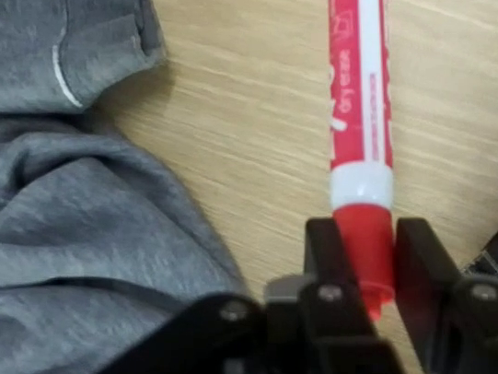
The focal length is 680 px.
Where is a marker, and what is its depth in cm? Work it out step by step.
Location: (358, 52)
Opposite edges: (330, 123), (389, 123)
Size in the image = 389 - 330 = 59 px
True size ≈ 1.5 cm
Depth = focal length × true size / size in the image = 680 × 1.5 / 59 = 17.3 cm
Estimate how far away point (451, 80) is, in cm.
30.6
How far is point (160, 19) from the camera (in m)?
0.341
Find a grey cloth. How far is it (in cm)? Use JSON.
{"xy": [22, 244], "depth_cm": 27.7}
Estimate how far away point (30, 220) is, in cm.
28.4
